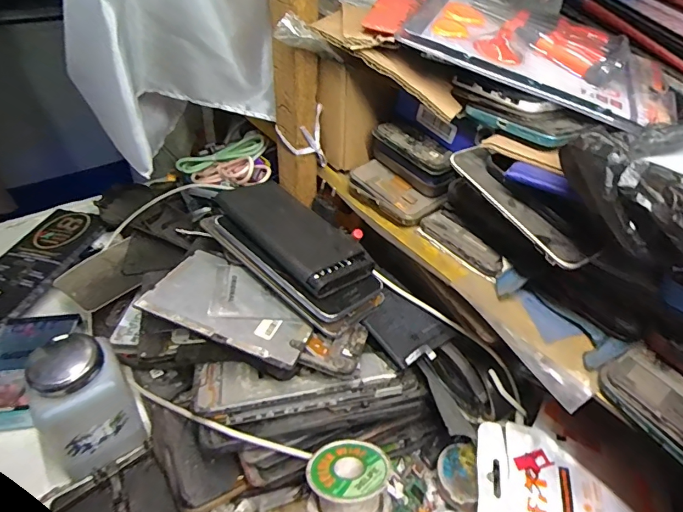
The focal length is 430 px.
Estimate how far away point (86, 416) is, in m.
0.273
